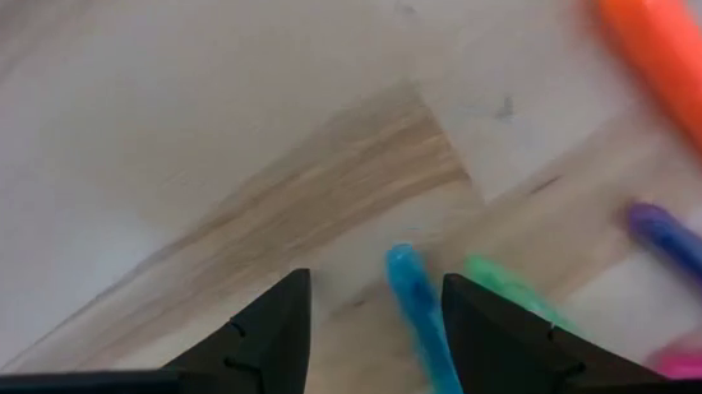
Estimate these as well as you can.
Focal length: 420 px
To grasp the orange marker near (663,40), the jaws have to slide right.
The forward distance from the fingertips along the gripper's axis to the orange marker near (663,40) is 0.8 cm.
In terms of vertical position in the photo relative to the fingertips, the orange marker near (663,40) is further up.
